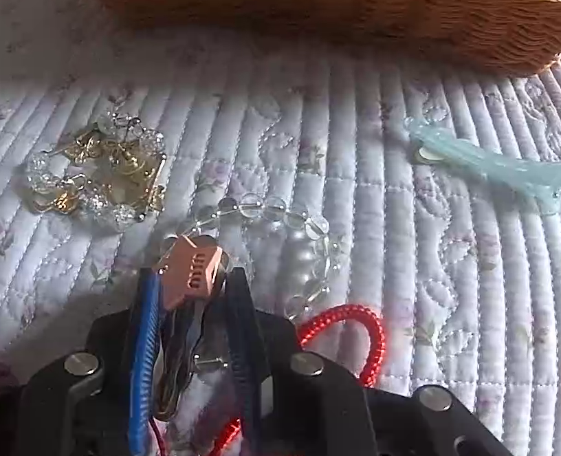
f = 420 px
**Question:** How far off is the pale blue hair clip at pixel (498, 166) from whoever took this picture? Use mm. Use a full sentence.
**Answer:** The camera depth at the pale blue hair clip at pixel (498, 166) is 148 mm.

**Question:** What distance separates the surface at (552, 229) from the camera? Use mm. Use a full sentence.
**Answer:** The distance from the camera to the surface at (552, 229) comes out to 141 mm.

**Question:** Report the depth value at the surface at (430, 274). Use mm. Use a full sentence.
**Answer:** The camera sees the surface at (430, 274) at a depth of 132 mm.

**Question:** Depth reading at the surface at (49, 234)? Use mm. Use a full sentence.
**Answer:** From the viewpoint of this photo, the surface at (49, 234) is 134 mm away.

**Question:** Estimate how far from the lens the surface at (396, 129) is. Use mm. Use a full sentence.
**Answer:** The range from the camera to the surface at (396, 129) is 162 mm.

